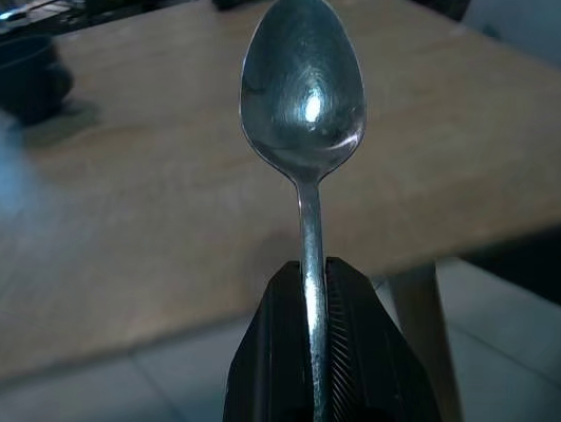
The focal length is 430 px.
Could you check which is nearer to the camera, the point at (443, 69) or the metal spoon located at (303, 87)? the metal spoon located at (303, 87)
